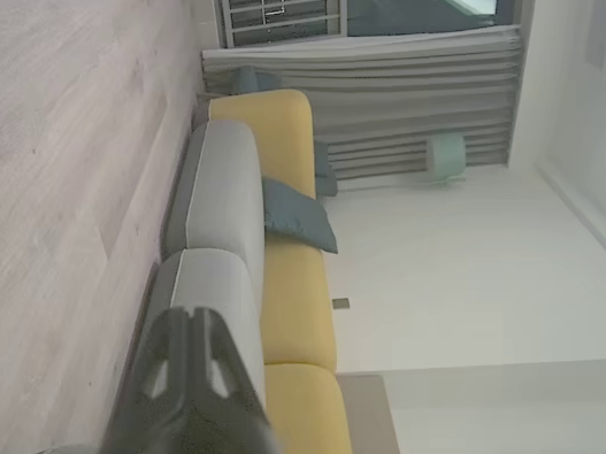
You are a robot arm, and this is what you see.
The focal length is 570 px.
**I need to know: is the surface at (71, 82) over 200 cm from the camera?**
No

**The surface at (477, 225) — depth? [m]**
Approx. 4.25 m

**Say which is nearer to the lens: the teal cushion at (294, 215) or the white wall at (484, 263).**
The teal cushion

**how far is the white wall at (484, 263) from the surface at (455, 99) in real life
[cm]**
Approx. 141 cm

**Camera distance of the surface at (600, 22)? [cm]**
Approx. 429 cm

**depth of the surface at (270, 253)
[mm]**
Approx. 3094 mm

